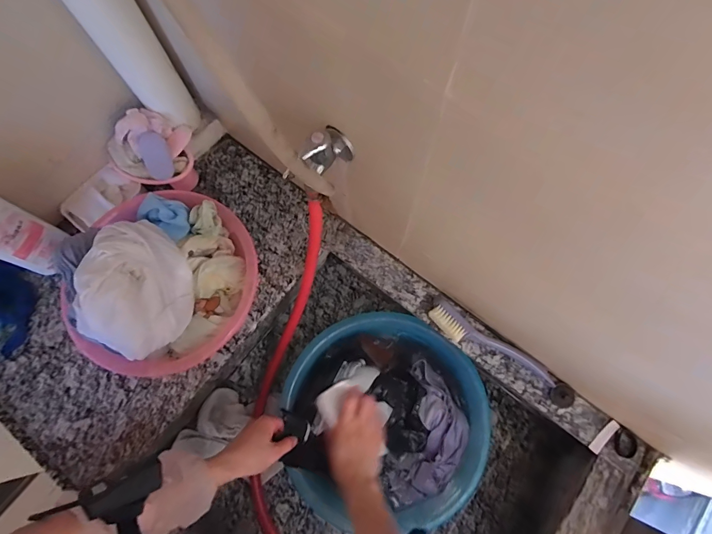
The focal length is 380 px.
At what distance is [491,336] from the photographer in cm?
62.8

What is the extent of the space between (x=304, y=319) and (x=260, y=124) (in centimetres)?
53.9

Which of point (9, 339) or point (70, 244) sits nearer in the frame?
point (70, 244)

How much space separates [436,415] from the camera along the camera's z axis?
664mm

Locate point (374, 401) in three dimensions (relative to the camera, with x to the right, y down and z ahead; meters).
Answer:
(0.032, 0.229, 0.646)

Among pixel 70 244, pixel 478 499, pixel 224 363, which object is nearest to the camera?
pixel 70 244

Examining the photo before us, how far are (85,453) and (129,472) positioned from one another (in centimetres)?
26.7

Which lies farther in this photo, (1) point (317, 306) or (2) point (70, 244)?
(1) point (317, 306)

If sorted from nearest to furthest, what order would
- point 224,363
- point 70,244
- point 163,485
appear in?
point 163,485, point 70,244, point 224,363

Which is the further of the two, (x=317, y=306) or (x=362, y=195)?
(x=317, y=306)

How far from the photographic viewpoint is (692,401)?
49.2cm

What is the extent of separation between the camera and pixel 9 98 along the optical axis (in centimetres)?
52.9

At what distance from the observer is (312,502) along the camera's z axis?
711mm

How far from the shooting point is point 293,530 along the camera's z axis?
696 millimetres

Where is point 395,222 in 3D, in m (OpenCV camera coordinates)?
(0.066, -0.073, 0.625)

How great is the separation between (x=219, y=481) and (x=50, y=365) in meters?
0.369

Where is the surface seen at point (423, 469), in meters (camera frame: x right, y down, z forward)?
(0.117, 0.348, 0.652)

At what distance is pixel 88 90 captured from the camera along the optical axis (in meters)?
0.627

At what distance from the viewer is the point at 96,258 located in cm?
46.4

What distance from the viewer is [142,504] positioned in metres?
0.400

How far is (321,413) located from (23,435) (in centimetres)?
45.7

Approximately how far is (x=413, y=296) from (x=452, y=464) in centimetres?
29.0

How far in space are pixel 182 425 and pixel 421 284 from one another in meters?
0.529
